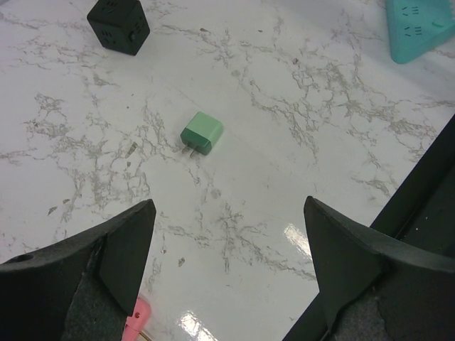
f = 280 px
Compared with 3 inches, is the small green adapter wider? Nope.
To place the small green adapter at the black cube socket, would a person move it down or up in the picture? Up.
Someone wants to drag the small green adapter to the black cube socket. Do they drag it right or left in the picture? Left.
